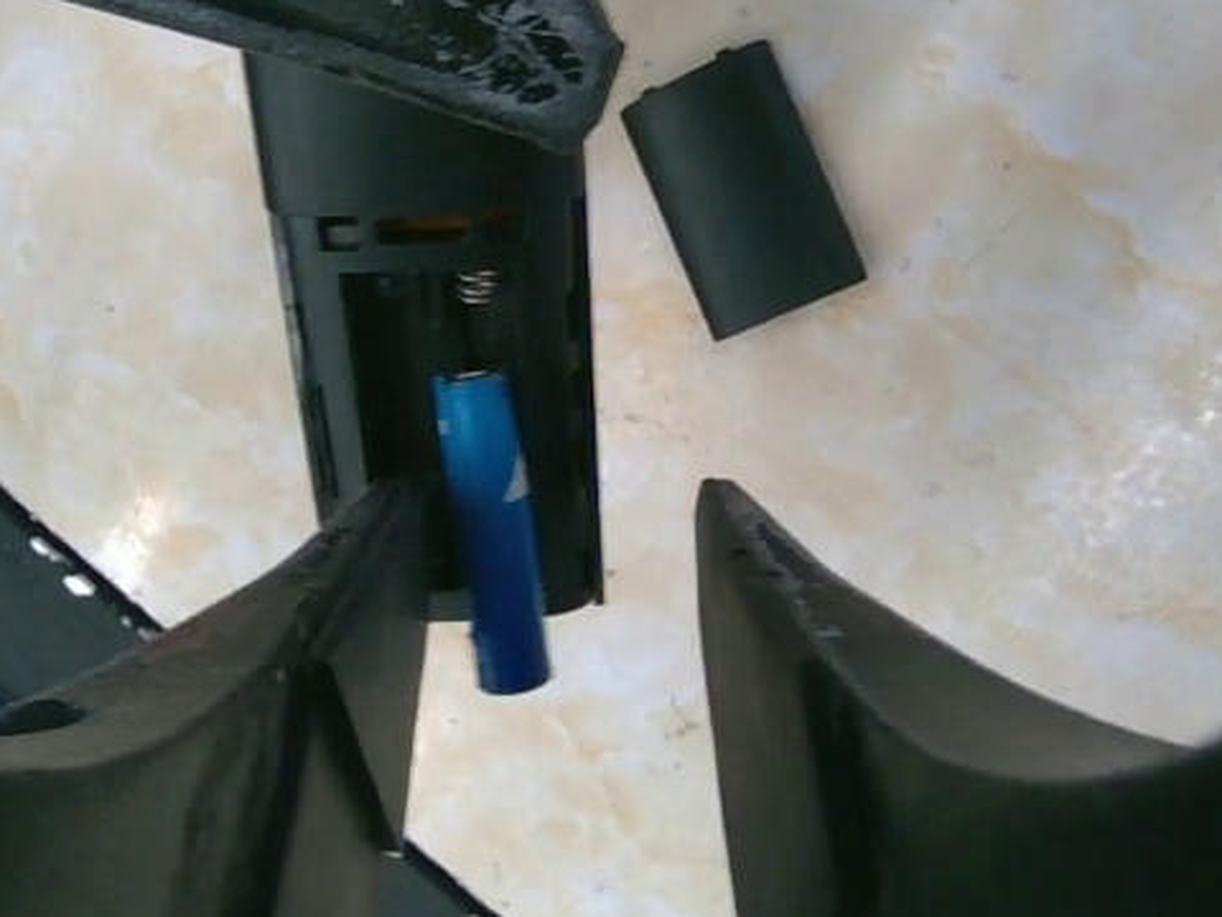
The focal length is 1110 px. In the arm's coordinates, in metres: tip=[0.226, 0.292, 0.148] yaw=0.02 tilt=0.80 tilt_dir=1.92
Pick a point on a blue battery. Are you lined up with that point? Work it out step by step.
Blue battery: pixel (474, 403)
Spot straight below the gripper: (554, 498)
Gap right in the image ≈ -0.006 m
Gap up in the image ≈ 0.015 m
Image right, in the arm's axes = (cos(yaw), sin(yaw)) = (cos(0.02), sin(0.02)) = (1.000, 0.020)
Image up, in the arm's axes = (-sin(yaw), cos(yaw)) = (-0.020, 1.000)
Move = gap right · image right + gap up · image up = -0.006 · (1.000, 0.020) + 0.015 · (-0.020, 1.000) = (-0.006, 0.015) m
Goal = tip + move = (0.226, 0.292) + (-0.006, 0.015) = (0.220, 0.307) m
Distance to move = √((-0.006)² + 0.015²) = 0.016 m
Lined up (within 0.02 m)? 0.016 < 0.02, so yes
